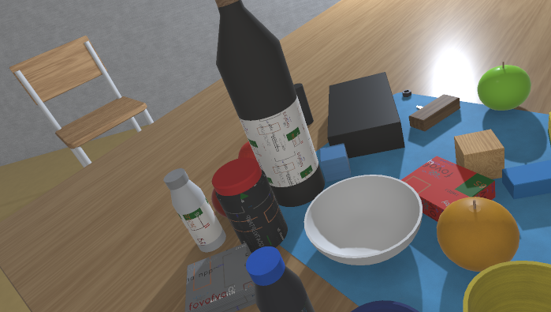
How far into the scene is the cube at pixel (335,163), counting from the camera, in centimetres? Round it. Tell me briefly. 56 cm, roughly.
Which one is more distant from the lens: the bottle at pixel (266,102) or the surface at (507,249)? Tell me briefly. The bottle at pixel (266,102) sits farther back.
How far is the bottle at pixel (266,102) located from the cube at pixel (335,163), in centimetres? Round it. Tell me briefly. 16 cm
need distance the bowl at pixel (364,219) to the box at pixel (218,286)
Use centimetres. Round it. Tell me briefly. Somewhere around 20 cm.
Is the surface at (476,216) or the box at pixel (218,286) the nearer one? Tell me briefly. That's the surface at (476,216).
